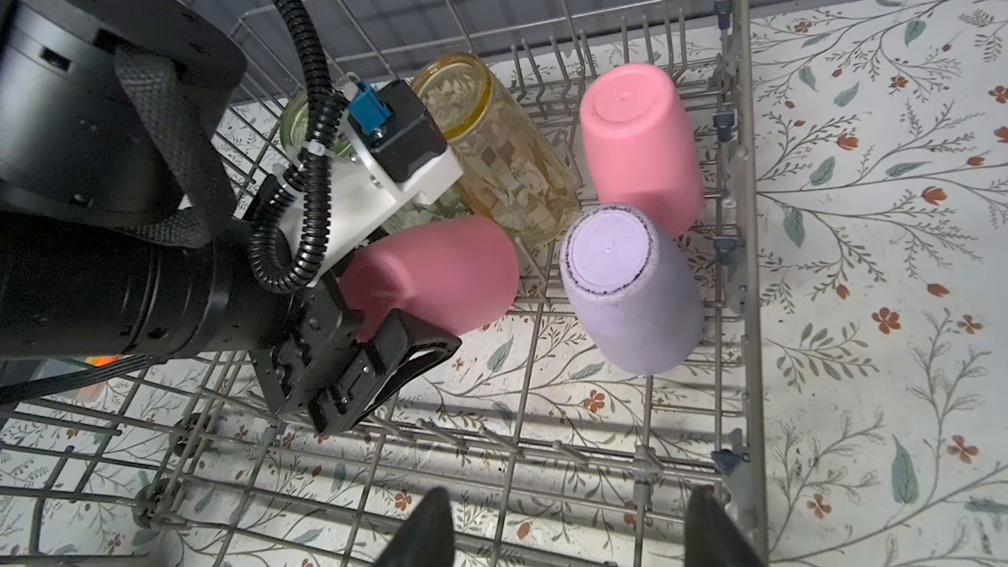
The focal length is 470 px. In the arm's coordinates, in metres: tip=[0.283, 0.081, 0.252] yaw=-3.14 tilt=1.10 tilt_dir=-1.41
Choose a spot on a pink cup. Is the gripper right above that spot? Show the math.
Pink cup: at (632, 111)
Where the gripper would land: (678, 563)
Error right in the image ≈ 0.015 m, after correcting for the viewing angle (in raw pixels, the point is left of the landing spot)
Error up in the image ≈ 0.206 m
Image right, in the arm's axes = (cos(yaw), sin(yaw)) = (cos(-3.14), sin(-3.14)) = (-1.000, -0.002)
Image up, in the arm's axes = (-sin(yaw), cos(yaw)) = (0.002, -1.000)
Move = error right × image right + error up × image up = 0.015 × (-1.000, -0.002) + 0.206 × (0.002, -1.000) = (-0.015, -0.206) m
Goal = tip + move = (0.283, 0.081) + (-0.015, -0.206) = (0.268, -0.125) m
Length of the move = √((-0.015)² + (-0.206)²) = 0.207 m
Lined up (within 0.02 m)? 0.207 ≥ 0.02, so no
